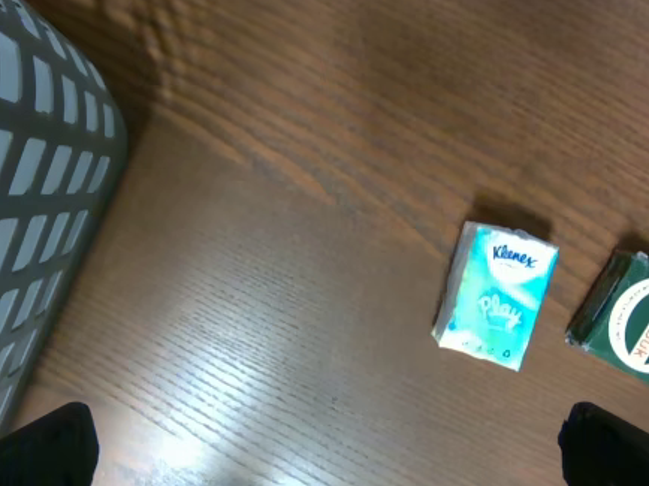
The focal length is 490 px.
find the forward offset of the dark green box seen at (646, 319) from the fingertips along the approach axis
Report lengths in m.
0.164 m
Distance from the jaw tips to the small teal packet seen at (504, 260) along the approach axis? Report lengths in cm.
17.5 cm
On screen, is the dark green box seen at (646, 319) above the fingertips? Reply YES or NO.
YES
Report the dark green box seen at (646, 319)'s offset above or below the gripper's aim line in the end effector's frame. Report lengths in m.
down 0.080 m
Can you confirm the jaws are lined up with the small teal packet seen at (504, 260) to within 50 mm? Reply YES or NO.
NO
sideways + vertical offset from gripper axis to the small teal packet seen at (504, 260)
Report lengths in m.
right 0.102 m, then down 0.049 m
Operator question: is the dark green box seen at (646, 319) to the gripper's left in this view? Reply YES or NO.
NO
